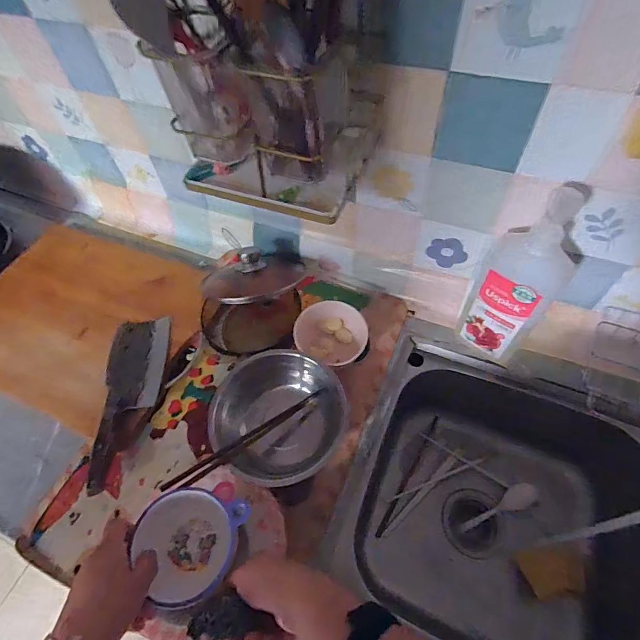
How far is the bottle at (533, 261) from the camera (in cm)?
51.3
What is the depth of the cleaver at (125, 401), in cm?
61.2
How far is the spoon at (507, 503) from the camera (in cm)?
70.3
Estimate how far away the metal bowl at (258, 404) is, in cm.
55.5
